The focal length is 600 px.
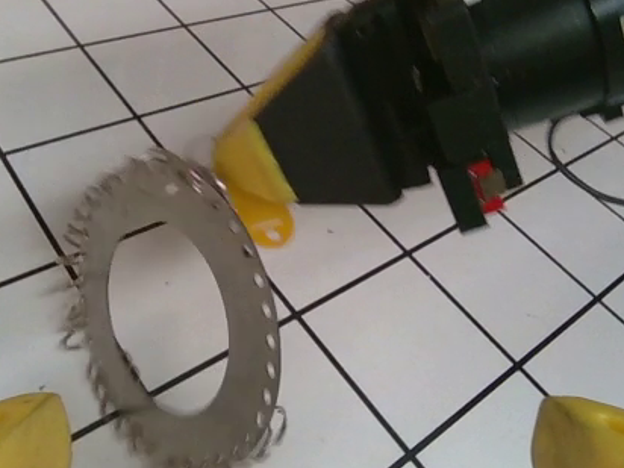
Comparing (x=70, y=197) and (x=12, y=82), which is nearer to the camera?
(x=70, y=197)

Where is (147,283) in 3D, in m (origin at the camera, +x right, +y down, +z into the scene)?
(-0.097, 0.029, 0.353)

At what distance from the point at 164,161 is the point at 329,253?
0.198 m

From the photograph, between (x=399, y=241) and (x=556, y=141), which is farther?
(x=556, y=141)

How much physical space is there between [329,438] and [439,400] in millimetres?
72

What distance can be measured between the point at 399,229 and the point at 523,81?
0.845 ft

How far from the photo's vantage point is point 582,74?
0.579ft

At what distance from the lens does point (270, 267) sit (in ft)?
1.257

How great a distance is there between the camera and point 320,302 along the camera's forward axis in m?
0.375

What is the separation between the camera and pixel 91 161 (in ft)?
1.330

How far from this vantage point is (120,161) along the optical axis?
413 millimetres

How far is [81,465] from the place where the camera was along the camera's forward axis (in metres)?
0.280

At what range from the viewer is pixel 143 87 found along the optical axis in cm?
46.9

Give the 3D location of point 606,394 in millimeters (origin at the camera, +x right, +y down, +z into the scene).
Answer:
(182, 99, 380)

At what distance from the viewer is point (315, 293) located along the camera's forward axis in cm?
37.8

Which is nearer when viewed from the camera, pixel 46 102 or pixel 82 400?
pixel 82 400

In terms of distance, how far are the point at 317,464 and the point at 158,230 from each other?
0.171 meters
